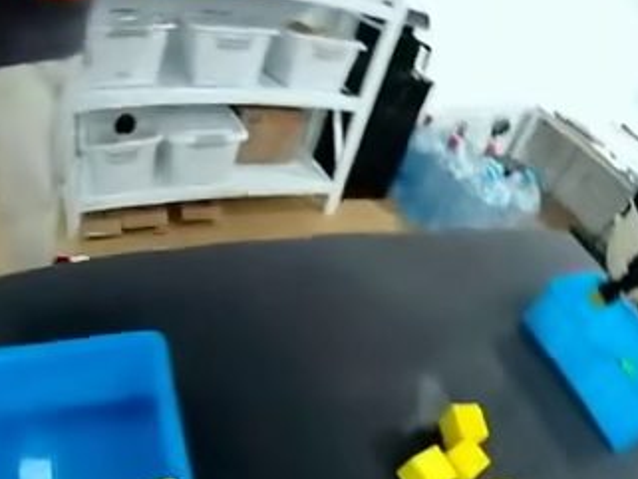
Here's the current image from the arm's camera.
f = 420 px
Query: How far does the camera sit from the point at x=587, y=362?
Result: 40.5 cm
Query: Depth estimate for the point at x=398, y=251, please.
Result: 54.3 cm
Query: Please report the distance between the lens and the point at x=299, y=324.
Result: 39.9 cm
